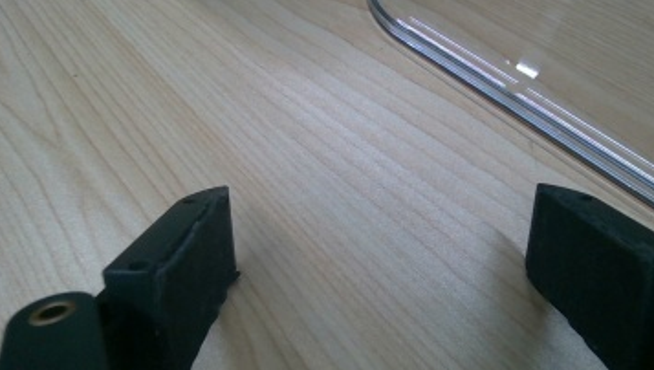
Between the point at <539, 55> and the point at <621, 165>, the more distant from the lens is the point at <539, 55>.
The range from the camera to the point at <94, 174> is 0.119 meters.
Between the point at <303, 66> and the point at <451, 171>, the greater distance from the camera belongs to the point at <303, 66>.
